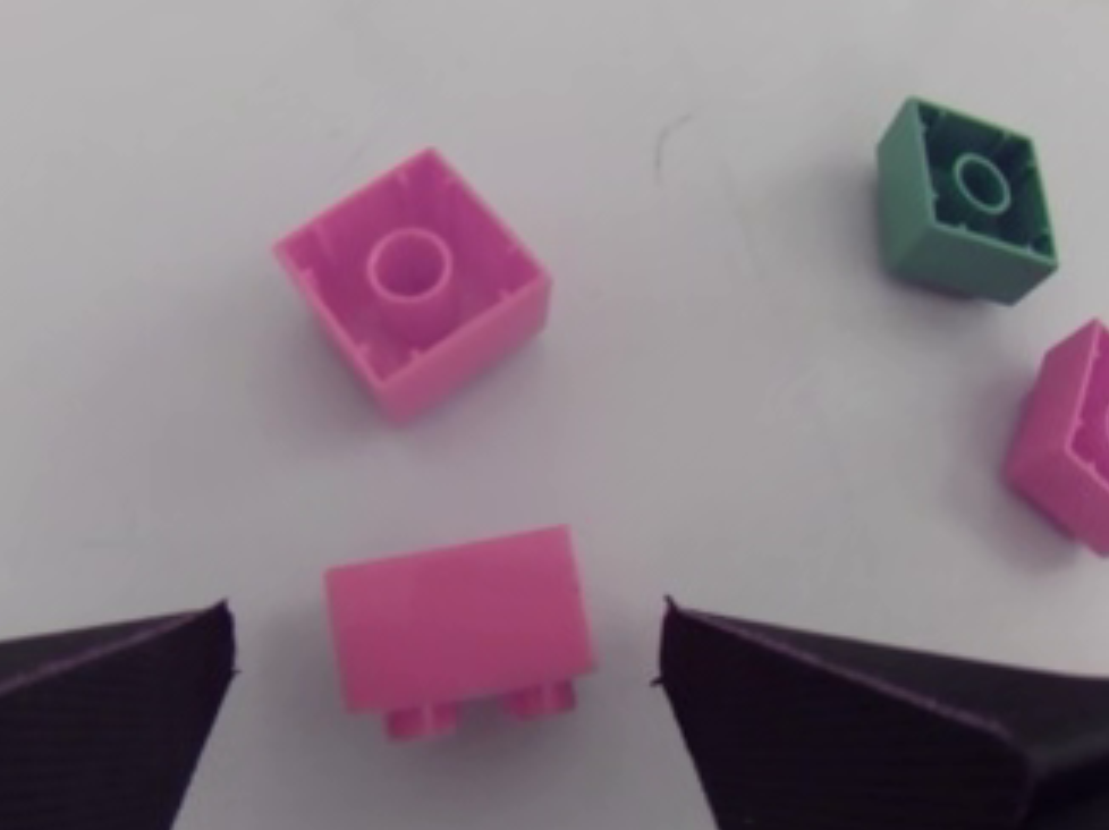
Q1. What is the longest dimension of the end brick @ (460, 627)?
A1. roughly 3.0 cm

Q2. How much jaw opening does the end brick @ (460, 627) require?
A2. roughly 1.9 cm

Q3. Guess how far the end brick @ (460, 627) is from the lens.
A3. roughly 9.1 cm

